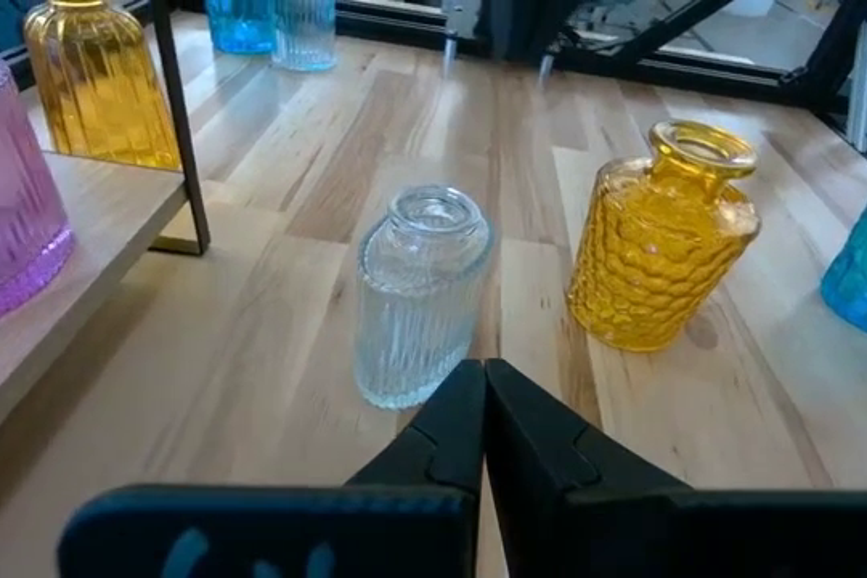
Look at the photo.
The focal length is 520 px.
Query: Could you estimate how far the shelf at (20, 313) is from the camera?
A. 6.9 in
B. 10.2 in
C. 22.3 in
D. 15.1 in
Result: A. 6.9 in
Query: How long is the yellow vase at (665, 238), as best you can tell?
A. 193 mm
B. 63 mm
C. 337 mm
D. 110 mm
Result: D. 110 mm
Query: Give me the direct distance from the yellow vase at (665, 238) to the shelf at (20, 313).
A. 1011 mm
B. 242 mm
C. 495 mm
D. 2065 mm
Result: B. 242 mm
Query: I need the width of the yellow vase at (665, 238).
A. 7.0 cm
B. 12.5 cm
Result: A. 7.0 cm
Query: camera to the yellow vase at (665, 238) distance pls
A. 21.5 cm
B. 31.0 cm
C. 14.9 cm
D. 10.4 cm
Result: A. 21.5 cm
